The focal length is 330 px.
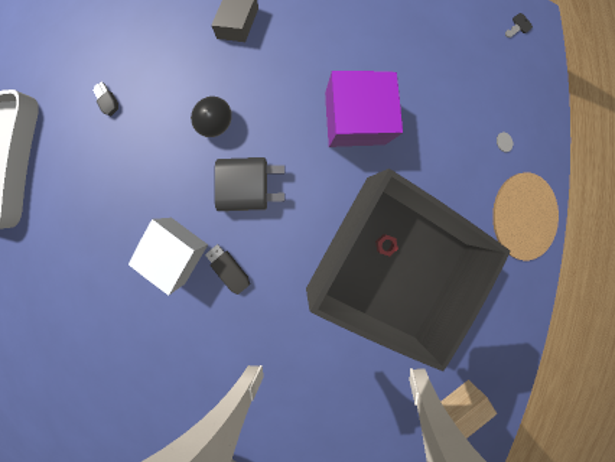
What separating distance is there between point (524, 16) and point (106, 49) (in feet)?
1.493

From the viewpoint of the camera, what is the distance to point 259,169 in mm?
243

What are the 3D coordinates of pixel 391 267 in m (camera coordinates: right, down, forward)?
(0.073, 0.032, 0.274)

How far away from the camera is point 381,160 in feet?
0.887

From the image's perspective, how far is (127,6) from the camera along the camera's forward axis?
249mm

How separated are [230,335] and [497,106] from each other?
1.110ft

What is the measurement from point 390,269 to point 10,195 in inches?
15.20

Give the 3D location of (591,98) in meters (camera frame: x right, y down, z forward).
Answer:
(1.127, -0.576, 0.887)

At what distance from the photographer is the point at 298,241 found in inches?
10.70

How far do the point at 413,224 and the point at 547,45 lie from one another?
0.290 m

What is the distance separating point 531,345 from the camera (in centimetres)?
29.0

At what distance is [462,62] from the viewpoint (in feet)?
0.874

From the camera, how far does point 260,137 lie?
0.265 metres

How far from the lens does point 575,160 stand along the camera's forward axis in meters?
0.900
